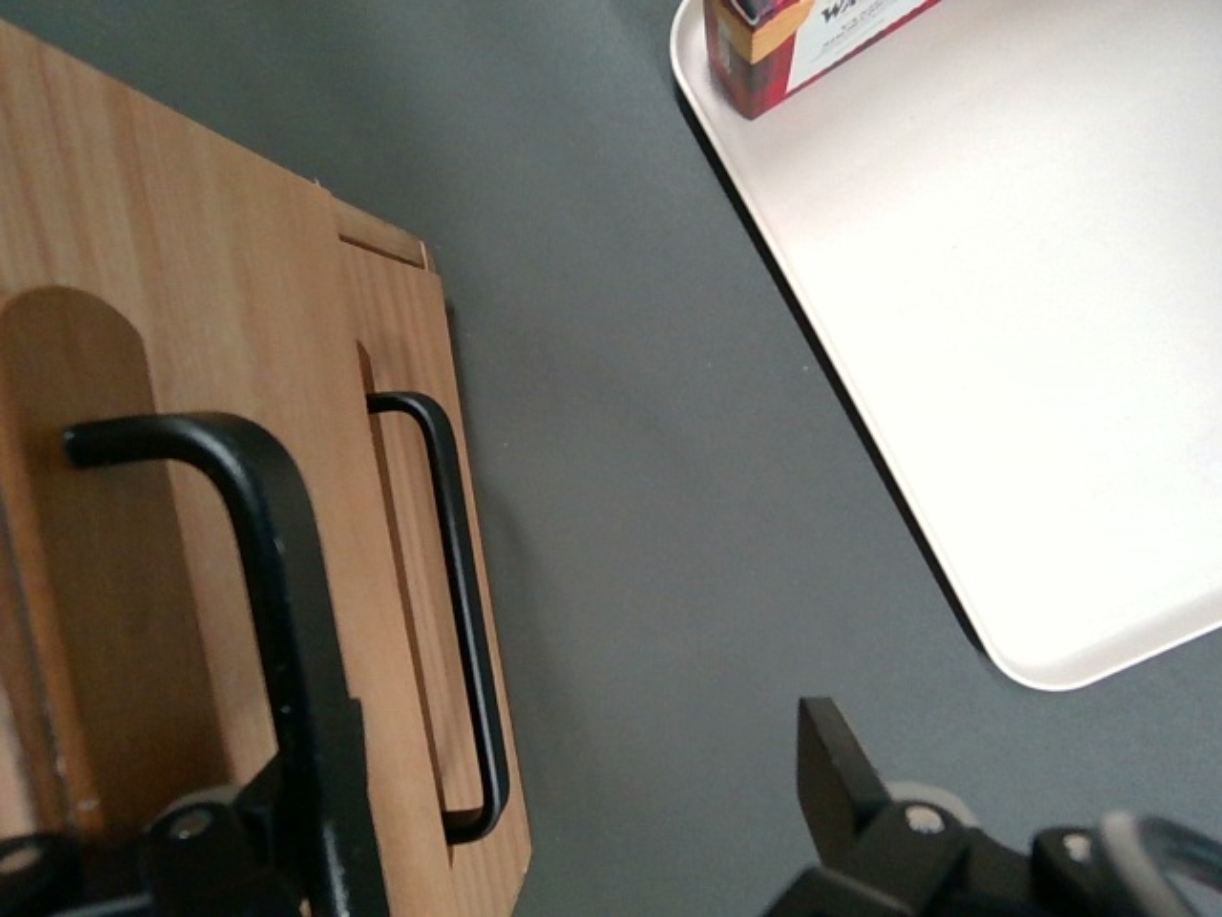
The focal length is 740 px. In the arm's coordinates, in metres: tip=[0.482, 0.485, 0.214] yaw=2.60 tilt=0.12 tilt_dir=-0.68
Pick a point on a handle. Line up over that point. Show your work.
Handle: pixel (464, 826)
Spot straight below the gripper: (657, 510)
Error right in the picture ≈ -0.063 m
Error up in the picture ≈ -0.094 m
Picture right, in the arm's axes = (cos(yaw), sin(yaw)) = (cos(2.60), sin(2.60)) = (-0.857, 0.516)
Picture up, in the arm's axes = (-sin(yaw), cos(yaw)) = (-0.516, -0.857)
Move = error right * picture right + error up * picture up = -0.063 * (-0.857, 0.516) + (-0.094) * (-0.516, -0.857) = (0.102, 0.048) m
Goal = tip + move = (0.482, 0.485) + (0.102, 0.048) = (0.584, 0.533) m
Length of the move = sqrt(0.102^2 + 0.048^2) = 0.113 m
Lined up already (within 0.02 m)? 0.113 >= 0.02, so no
